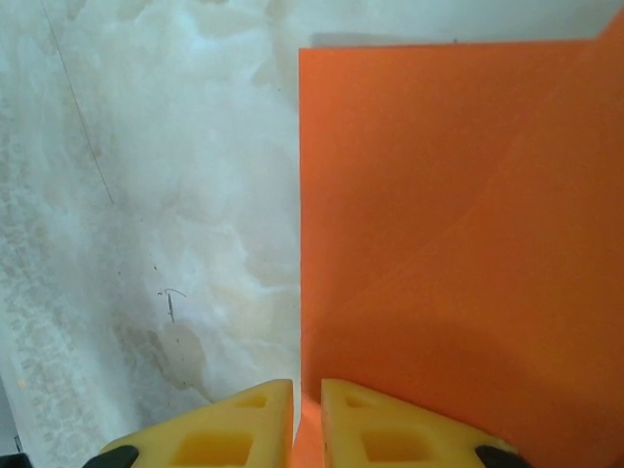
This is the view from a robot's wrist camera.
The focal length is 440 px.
- Camera-to-orange paper near [452, 240] range in m? Answer in a sentence.
- The z-distance from the camera to the orange paper near [452, 240] is 0.065 metres.
- So how far is the orange paper near [452, 240] from the point at [250, 23] in m? Answer in a sentence.
- Measured in 3D, the distance from the orange paper near [452, 240] to the point at [250, 23] is 0.057 metres.
- distance camera the point at [250, 23]
Use m. Answer in a sentence.
- The estimated depth of the point at [250, 23] from the camera is 0.085 metres.
- Determine whether the point at [18, 100] is positioned at a distance of less than 0.3 metres from the camera.
- Yes
- Order the point at [164, 356] and the point at [331, 383] by distance to the camera: which is closest? Answer in a sentence.
- The nearer to the camera, of the point at [164, 356] and the point at [331, 383], is the point at [331, 383].
- Check whether the point at [282, 331] lies at a greater depth than the point at [78, 289].
- No
